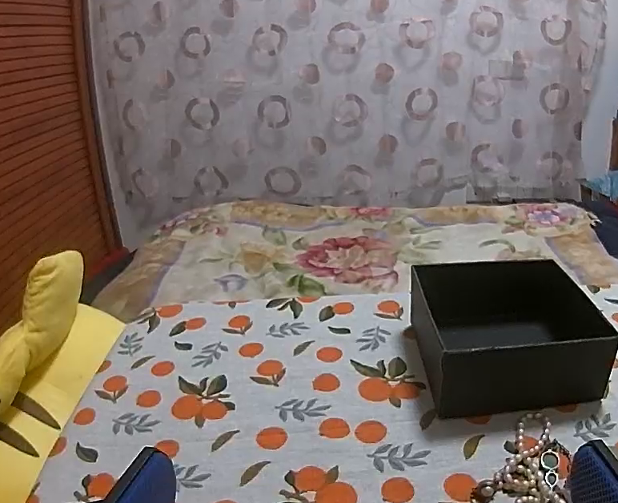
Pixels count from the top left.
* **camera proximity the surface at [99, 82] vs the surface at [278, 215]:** the surface at [278, 215]
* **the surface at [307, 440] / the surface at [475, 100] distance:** 2.06 meters
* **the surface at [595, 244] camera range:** 1.20 meters
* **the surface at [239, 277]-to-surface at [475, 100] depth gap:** 0.89 meters
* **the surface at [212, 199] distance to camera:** 2.28 meters
